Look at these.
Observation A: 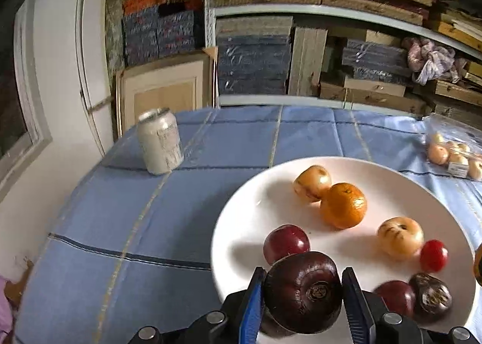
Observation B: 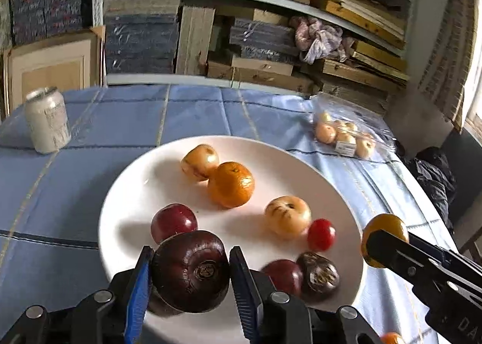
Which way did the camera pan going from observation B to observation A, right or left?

left

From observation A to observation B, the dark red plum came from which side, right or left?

right

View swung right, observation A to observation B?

yes

